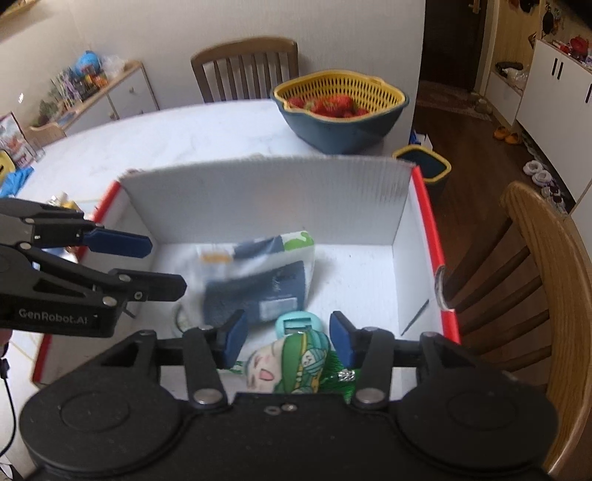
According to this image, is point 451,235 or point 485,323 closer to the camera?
point 485,323

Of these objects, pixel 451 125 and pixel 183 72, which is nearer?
pixel 183 72

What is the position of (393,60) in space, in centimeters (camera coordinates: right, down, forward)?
(44.5, -81.8, 90.6)

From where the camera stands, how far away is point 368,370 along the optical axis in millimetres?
69

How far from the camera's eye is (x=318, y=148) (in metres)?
0.38

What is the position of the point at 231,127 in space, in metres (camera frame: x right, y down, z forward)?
(-0.106, -0.230, 0.463)

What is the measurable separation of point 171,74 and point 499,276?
4.847ft

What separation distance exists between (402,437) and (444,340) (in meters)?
0.05

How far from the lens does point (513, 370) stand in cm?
29.0

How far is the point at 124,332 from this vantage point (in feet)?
0.79

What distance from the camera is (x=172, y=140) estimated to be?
0.47m

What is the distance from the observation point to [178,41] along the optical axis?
2.988 feet

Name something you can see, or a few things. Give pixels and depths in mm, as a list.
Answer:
- green cartoon pouch [292,363]: 185 mm

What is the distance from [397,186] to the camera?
0.711 feet

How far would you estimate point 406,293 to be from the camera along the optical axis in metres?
0.22

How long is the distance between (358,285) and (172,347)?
0.21 m

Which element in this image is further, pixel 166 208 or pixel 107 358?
pixel 166 208

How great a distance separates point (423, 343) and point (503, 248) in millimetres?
1378
